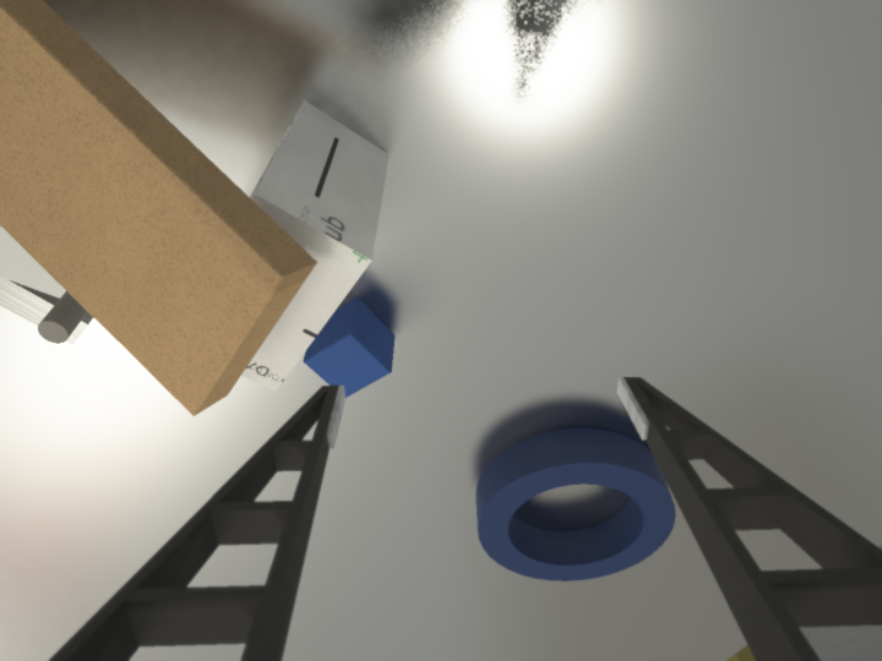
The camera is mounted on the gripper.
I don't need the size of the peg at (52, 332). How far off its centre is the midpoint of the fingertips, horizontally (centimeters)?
15.7
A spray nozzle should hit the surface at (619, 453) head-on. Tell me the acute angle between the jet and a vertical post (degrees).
90
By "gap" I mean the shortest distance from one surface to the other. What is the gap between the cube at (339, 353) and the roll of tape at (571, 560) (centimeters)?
9.9
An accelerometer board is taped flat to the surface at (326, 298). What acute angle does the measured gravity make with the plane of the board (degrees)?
90
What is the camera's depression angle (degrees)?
52
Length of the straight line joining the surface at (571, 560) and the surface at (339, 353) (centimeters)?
20.8
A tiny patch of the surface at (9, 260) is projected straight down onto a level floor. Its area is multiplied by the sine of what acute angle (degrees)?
90
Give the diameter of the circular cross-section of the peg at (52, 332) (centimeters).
1.1
